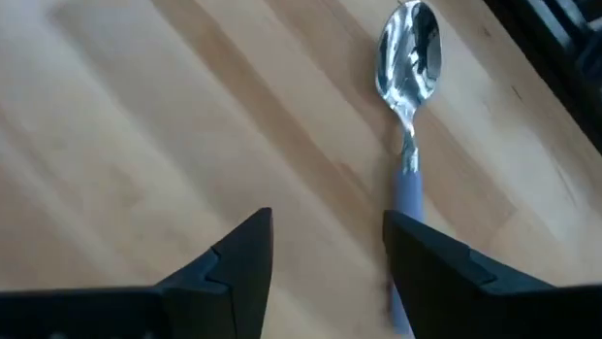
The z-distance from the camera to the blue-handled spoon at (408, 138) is 166 mm.
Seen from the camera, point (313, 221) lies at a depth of 165 mm.
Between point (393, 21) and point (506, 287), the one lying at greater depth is point (393, 21).
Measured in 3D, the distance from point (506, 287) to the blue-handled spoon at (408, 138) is 116 mm.
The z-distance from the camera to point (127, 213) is 155 mm.
